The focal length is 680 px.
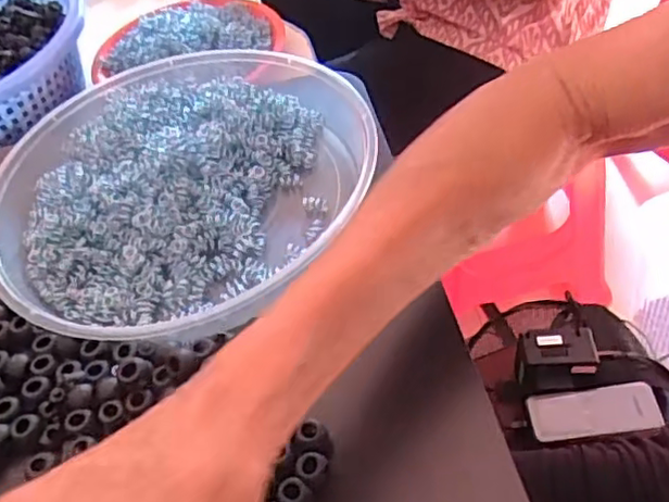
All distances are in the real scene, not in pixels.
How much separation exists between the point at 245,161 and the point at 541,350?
0.432m

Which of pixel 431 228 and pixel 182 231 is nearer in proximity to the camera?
pixel 431 228

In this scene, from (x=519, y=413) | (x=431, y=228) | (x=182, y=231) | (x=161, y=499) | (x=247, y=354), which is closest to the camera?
(x=161, y=499)

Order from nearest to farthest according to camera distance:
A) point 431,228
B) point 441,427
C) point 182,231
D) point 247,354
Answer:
point 247,354
point 431,228
point 441,427
point 182,231

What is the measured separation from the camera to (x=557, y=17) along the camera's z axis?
2.538ft

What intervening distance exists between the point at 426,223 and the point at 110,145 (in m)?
0.250

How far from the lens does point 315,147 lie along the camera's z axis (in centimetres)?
45.7

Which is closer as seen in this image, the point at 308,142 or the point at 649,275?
the point at 308,142

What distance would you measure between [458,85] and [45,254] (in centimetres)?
56.0

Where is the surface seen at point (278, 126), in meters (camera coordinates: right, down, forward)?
(-0.037, -0.084, 0.458)

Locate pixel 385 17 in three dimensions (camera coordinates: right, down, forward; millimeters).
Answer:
(64, -294, 847)

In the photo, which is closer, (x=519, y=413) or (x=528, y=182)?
(x=528, y=182)

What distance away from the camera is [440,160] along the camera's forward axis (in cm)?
29.2

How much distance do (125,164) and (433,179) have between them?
225mm

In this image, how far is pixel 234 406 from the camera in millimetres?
224

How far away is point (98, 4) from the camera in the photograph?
89.2 cm

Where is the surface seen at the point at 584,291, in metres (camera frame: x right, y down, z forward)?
(0.468, 0.076, 1.253)

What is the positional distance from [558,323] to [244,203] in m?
0.534

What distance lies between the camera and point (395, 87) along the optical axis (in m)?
0.838

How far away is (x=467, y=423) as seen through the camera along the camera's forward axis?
333mm

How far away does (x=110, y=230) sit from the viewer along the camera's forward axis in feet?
1.356

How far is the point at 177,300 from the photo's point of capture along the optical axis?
1.272 feet

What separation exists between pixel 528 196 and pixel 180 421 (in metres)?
0.186
